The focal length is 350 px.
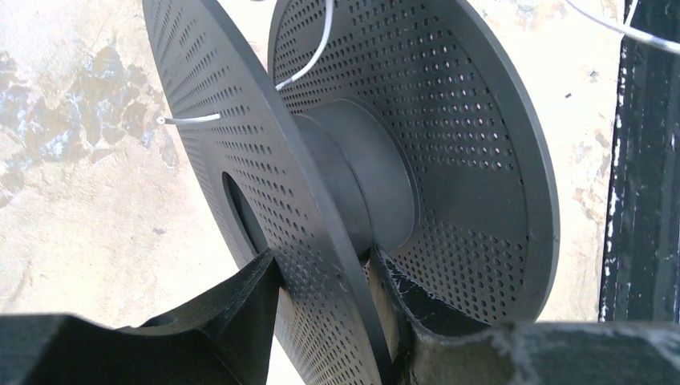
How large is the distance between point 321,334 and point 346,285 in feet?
0.13

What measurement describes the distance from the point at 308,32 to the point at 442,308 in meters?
0.13

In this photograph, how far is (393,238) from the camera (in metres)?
0.15

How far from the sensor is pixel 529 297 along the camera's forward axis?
0.11 metres

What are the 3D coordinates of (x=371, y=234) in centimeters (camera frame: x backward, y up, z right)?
(-14.1, -1.6, 1.1)

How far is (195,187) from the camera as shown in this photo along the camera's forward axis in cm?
27.8

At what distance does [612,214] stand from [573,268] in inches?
2.23

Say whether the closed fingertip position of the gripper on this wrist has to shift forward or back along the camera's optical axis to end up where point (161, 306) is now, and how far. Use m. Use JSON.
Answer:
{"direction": "forward", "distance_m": 0.123}

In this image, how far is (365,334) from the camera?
0.07m

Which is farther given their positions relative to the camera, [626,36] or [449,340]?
[626,36]

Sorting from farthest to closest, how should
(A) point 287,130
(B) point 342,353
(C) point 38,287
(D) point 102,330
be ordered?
(C) point 38,287 → (B) point 342,353 → (A) point 287,130 → (D) point 102,330

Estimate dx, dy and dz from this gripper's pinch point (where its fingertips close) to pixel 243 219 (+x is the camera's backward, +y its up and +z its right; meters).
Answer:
(-0.013, 0.014, -0.040)

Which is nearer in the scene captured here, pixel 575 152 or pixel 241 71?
pixel 241 71

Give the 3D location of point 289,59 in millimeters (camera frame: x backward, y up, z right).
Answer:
(-175, 69, -29)

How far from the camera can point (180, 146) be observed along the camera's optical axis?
0.28 m

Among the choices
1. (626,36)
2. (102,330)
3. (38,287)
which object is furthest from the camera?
(626,36)

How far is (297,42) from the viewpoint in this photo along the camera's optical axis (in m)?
0.16

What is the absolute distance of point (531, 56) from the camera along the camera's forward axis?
297mm

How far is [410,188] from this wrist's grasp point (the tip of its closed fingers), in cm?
4.5

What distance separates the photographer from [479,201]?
4.60 inches

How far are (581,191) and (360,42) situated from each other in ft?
0.85

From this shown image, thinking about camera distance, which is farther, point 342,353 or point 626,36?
point 626,36

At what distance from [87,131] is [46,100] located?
0.135 feet

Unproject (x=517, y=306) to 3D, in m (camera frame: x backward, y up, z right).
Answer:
(-0.119, -0.039, 0.060)

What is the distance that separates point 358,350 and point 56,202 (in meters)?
0.30

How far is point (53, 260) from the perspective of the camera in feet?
0.89

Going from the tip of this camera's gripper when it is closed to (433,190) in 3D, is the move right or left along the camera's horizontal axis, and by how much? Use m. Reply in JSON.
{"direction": "right", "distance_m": 0.042}
